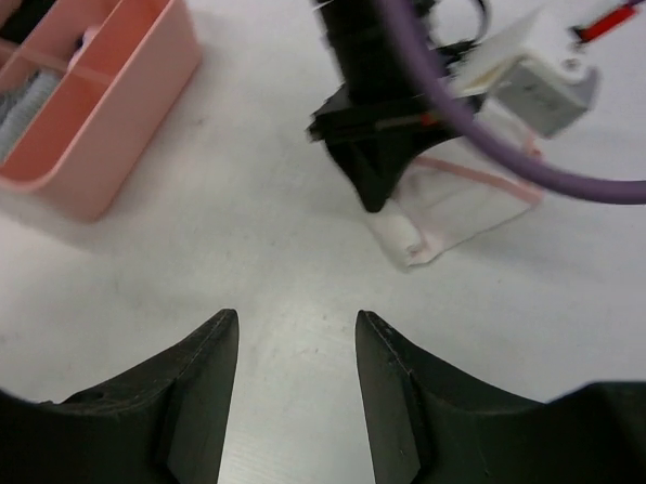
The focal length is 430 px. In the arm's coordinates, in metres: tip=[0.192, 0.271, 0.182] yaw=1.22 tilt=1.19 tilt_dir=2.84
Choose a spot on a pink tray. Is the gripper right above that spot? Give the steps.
Pink tray: pixel (80, 146)
Where the gripper would land: (319, 358)
Gap right in the picture ≈ -0.170 m
Gap up in the picture ≈ 0.147 m
Picture right, in the arm's axes = (cos(yaw), sin(yaw)) = (cos(1.22), sin(1.22)) = (0.344, 0.939)
Picture up, in the arm's axes = (-sin(yaw), cos(yaw)) = (-0.939, 0.344)
Move = gap right × picture right + gap up × picture up = -0.170 × (0.344, 0.939) + 0.147 × (-0.939, 0.344) = (-0.197, -0.109) m
New position = tip + move = (0.192, 0.271) + (-0.197, -0.109) = (-0.005, 0.162) m
Length of the move = √((-0.197)² + (-0.109)²) = 0.225 m
Lined up (within 0.02 m)? 0.225 ≥ 0.02, so no
